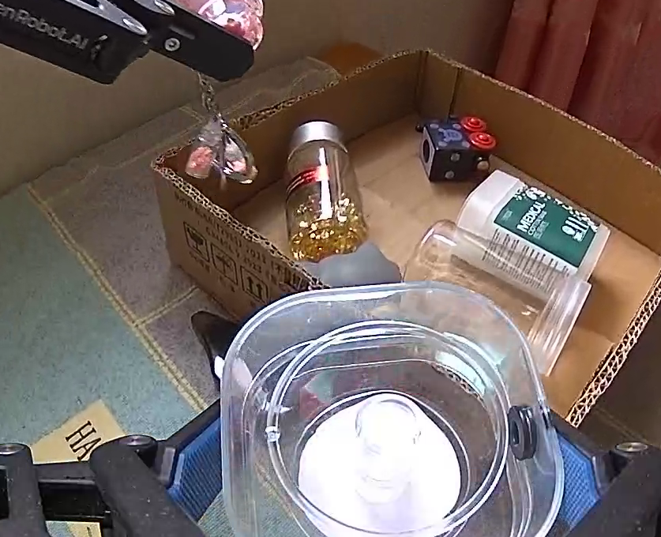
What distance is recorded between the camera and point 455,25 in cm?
73.2

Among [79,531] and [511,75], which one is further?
[511,75]

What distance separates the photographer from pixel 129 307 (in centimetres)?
34.5

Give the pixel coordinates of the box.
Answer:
[644,282]

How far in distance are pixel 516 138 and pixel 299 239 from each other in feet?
0.672

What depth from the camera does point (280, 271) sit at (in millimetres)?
271

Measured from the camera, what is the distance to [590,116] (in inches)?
31.65

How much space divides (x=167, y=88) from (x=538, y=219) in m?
0.339

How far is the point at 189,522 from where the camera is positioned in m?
0.070

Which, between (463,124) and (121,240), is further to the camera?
(463,124)

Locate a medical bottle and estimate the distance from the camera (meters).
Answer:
[533, 227], 0.316 meters

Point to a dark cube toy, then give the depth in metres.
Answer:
(454, 144), 0.401 metres

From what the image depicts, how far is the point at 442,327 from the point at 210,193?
0.831 feet

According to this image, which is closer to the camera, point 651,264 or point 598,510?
point 598,510

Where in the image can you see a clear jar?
(509, 290)

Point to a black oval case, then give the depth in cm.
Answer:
[213,333], 32.0 cm

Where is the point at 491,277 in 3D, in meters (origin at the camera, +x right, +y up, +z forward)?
(0.094, -0.005, 0.336)

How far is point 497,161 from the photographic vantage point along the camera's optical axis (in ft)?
1.459

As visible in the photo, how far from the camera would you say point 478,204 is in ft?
1.071

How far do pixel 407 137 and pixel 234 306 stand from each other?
0.677 feet

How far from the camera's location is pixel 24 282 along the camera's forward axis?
1.164ft

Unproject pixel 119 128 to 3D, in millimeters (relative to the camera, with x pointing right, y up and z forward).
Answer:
(-183, 120, 475)

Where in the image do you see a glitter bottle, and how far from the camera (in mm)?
(324, 203), 328 mm
